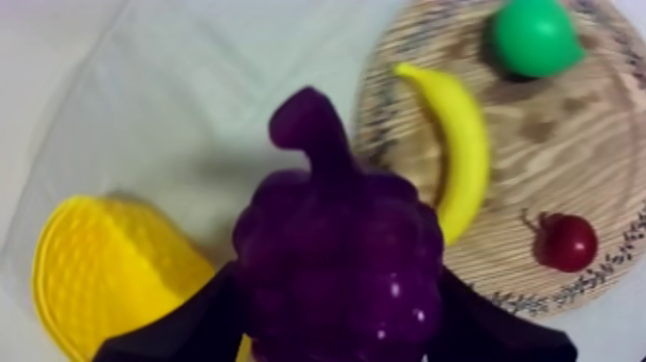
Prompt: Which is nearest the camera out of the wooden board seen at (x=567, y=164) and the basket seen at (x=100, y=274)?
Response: The wooden board.

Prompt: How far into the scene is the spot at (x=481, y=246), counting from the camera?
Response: Roughly 31.0 cm.

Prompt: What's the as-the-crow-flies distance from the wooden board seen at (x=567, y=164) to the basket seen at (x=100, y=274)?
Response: Roughly 51.9 cm.

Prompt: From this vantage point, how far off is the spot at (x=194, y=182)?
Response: Roughly 36.3 cm.

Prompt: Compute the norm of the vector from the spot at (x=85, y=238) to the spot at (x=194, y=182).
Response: Roughly 14.4 cm.

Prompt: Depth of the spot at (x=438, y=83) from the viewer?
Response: Roughly 27.7 cm.

